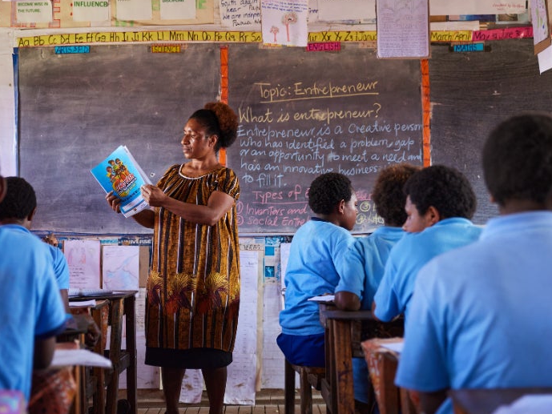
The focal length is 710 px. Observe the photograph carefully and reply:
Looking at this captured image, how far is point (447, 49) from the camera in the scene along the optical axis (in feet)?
15.6

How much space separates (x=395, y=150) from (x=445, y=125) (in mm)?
376

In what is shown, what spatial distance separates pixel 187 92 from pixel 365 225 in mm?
1467

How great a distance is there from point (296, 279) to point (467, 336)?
6.67 ft

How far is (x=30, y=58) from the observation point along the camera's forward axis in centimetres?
461

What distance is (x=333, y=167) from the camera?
4.69 m

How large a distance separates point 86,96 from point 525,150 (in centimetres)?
370

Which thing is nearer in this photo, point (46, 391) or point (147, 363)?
point (46, 391)

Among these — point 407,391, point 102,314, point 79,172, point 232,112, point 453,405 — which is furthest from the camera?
point 79,172

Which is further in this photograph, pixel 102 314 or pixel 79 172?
pixel 79 172

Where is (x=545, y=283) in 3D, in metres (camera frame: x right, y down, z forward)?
(0.49, 0.14, 1.33)

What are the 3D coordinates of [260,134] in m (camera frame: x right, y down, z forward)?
(-0.10, -0.48, 4.65)

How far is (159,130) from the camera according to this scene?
15.3 ft

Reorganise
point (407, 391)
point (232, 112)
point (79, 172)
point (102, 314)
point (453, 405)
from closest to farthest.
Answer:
point (453, 405) → point (407, 391) → point (102, 314) → point (232, 112) → point (79, 172)

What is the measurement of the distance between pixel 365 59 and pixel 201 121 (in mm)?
1563

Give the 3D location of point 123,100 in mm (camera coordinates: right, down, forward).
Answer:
(-1010, -707, 4629)

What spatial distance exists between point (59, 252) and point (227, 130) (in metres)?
1.23

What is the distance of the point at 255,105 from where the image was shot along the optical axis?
4.66 metres

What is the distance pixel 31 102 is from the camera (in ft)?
15.1

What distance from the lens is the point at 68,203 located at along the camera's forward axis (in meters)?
4.60

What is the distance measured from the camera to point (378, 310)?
7.48ft

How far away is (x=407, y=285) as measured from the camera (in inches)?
86.6
